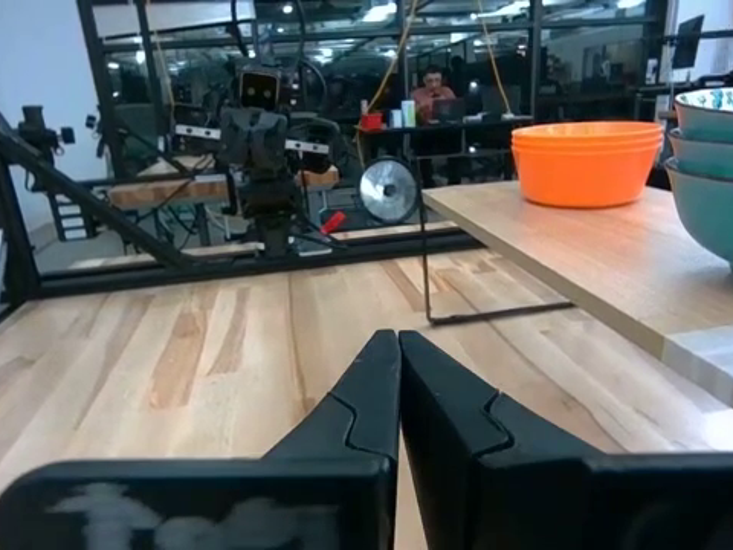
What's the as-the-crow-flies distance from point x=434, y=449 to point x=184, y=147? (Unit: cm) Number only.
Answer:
56.0
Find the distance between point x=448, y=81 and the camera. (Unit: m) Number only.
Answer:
4.304
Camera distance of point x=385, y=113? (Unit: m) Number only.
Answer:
4.343
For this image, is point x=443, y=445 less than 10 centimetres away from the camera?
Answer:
Yes.
